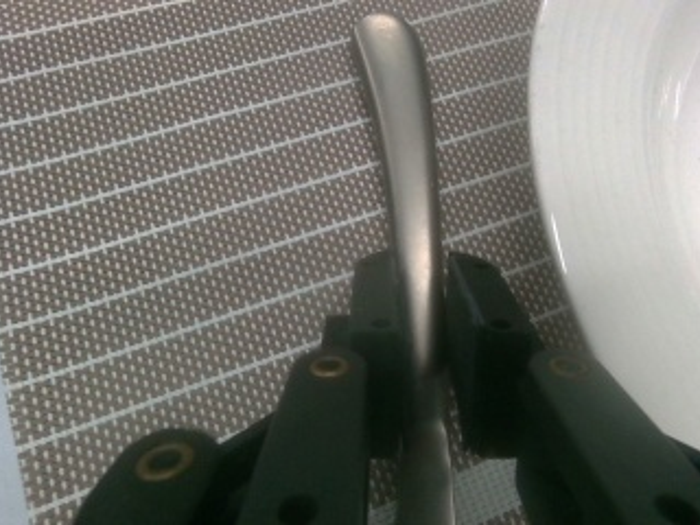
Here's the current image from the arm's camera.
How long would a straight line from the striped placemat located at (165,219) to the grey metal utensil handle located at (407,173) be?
0.058 m

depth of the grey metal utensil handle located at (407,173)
0.109 m

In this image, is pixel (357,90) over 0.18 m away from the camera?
no

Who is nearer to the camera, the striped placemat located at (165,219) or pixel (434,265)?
pixel (434,265)

